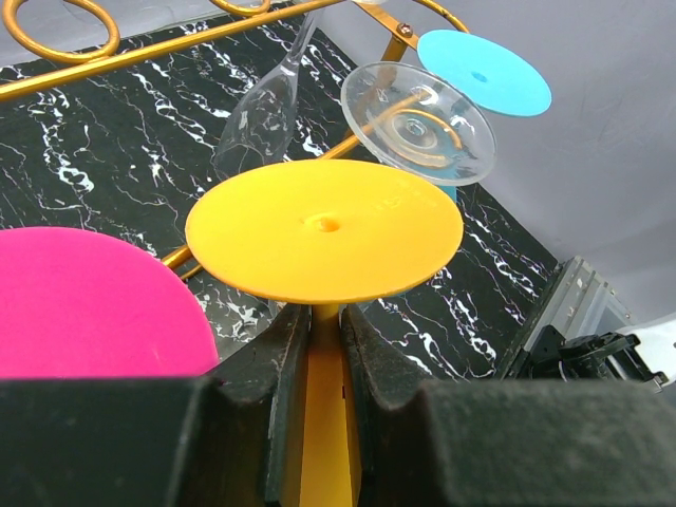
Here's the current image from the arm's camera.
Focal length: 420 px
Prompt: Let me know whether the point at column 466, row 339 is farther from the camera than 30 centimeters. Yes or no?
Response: Yes

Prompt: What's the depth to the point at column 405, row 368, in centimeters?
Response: 8.6

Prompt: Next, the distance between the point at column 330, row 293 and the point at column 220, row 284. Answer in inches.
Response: 15.7

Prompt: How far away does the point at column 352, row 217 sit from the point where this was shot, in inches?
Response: 4.6

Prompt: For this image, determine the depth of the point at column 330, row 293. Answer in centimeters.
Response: 9.2

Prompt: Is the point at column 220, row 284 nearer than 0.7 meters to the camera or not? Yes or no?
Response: Yes

